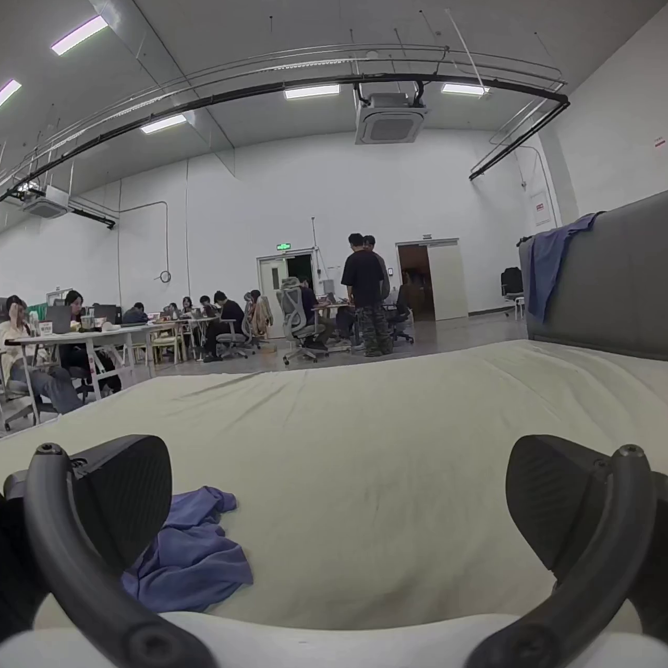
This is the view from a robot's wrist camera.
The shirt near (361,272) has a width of 20.5in.
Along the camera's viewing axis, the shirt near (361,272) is 149.2in out.
